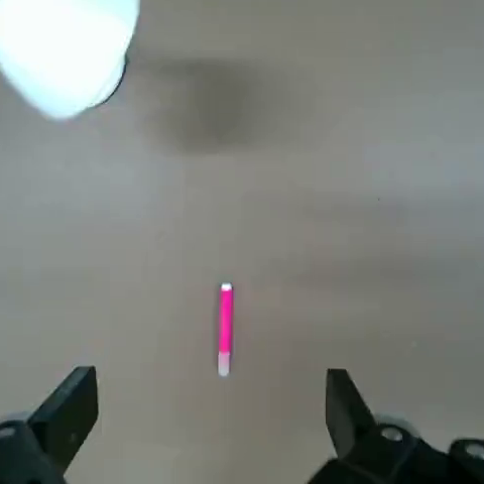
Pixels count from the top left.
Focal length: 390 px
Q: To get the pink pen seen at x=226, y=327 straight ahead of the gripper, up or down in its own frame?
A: Down.
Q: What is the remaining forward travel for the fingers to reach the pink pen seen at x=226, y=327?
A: About 38.2 centimetres.
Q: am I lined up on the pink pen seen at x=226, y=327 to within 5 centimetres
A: No.
